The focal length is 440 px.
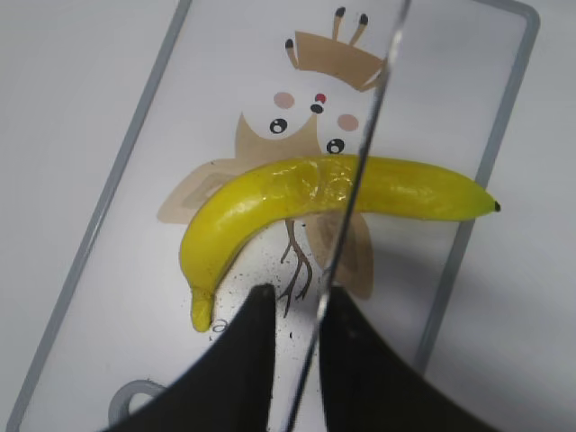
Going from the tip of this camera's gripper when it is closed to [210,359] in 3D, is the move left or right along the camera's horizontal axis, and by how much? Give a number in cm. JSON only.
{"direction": "left", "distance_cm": 1.7}

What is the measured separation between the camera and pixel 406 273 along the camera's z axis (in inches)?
10.56

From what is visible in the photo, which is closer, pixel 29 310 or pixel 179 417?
pixel 179 417

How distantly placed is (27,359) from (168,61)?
0.208m

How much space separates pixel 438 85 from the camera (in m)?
0.277

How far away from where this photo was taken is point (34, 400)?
274 mm

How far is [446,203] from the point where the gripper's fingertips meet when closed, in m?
0.149

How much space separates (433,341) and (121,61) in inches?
10.45

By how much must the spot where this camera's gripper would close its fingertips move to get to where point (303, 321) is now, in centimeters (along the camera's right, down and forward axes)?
(0.6, 4.0, 14.8)

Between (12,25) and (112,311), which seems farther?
(12,25)

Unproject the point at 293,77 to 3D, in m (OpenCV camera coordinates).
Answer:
(0.002, -0.079, 0.280)

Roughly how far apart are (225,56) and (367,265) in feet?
0.525

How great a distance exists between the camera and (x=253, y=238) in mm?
273

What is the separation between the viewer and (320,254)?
27.1 cm

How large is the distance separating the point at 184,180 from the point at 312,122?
8.8 cm

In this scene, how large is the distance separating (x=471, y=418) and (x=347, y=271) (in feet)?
0.672

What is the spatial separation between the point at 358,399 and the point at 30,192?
0.935 feet

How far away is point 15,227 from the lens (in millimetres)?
288

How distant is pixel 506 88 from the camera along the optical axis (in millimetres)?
277

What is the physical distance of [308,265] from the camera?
27.1 centimetres

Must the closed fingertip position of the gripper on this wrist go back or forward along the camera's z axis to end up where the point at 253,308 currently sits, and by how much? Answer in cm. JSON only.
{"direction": "back", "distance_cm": 1.8}

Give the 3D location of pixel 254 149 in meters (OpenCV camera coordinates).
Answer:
(-0.023, -0.033, 0.278)

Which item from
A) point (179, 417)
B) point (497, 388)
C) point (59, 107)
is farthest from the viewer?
point (59, 107)

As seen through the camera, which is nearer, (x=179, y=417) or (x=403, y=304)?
(x=179, y=417)

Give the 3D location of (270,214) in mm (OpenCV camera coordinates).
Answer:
(-11, 7, 246)

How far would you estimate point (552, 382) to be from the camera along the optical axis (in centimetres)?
26.4

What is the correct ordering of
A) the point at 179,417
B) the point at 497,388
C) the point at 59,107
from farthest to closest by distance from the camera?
1. the point at 59,107
2. the point at 497,388
3. the point at 179,417
